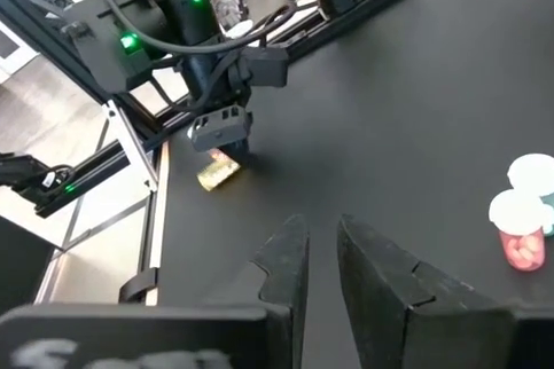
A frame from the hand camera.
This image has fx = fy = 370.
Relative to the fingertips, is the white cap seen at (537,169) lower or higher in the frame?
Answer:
higher
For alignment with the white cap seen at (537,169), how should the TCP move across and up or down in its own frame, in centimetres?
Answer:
13.6 to the right, 2.1 down
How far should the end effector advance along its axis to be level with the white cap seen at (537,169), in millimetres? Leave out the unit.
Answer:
103
